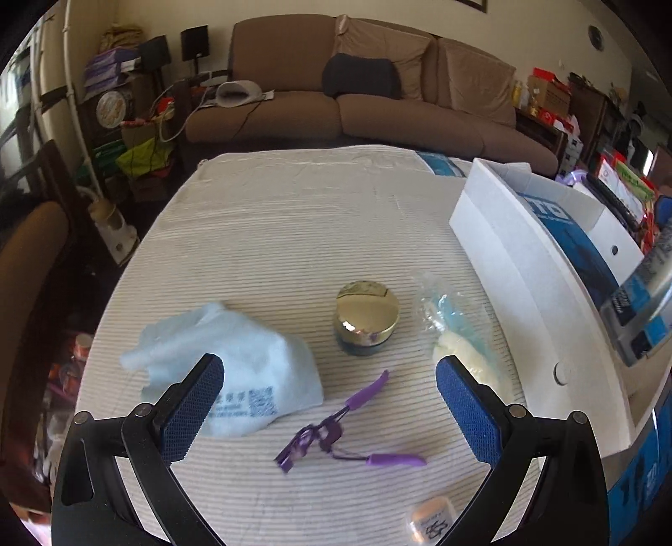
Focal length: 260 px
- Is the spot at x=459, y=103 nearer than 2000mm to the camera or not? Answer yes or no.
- yes
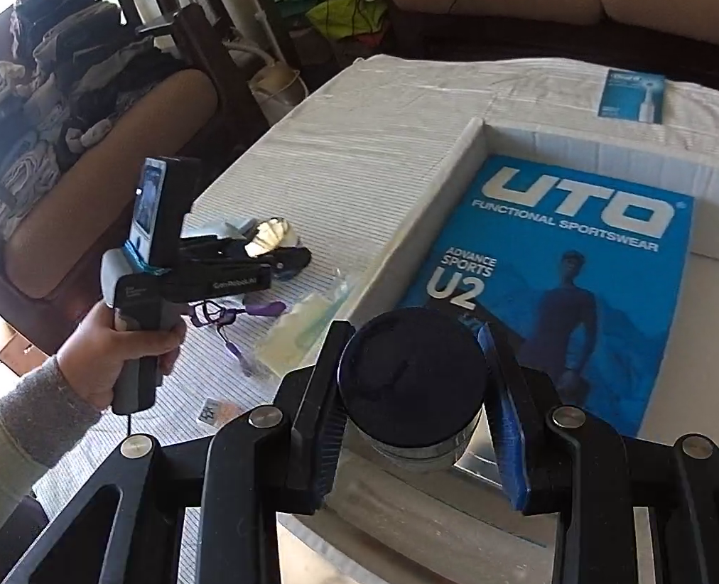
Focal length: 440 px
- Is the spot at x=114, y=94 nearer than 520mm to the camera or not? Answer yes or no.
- no
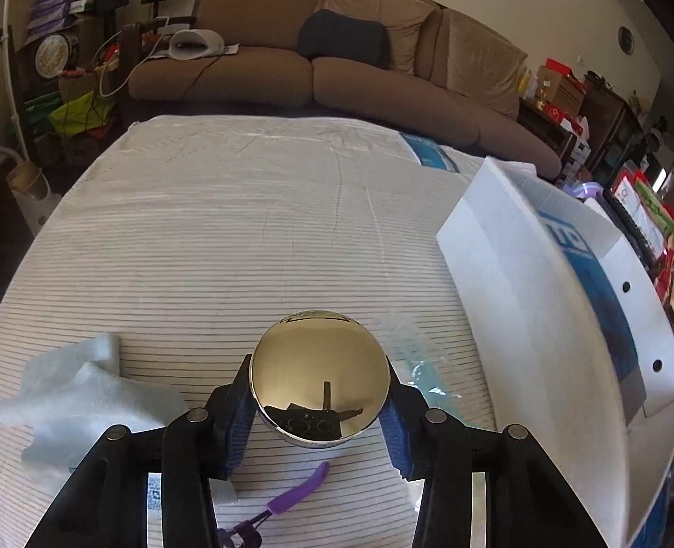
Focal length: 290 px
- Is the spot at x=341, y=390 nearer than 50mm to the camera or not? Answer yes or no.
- no
